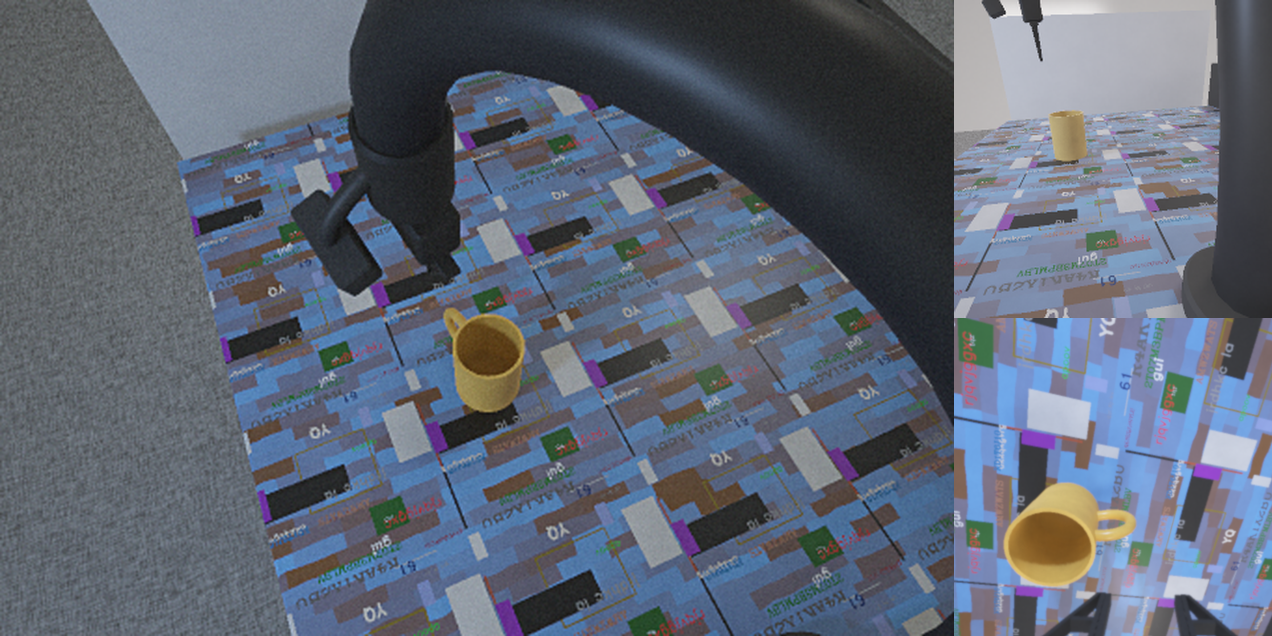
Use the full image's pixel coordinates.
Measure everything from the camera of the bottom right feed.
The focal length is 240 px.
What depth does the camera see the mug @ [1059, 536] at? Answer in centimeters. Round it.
About 27cm.

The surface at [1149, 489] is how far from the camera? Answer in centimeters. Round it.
Its depth is about 27cm.

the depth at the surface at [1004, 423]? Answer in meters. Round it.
0.25m, roughly.

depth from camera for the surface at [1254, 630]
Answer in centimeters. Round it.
I'd say 31cm.

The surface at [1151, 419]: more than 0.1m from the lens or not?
Yep

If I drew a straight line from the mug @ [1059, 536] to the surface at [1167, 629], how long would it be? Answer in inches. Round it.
roughly 8in

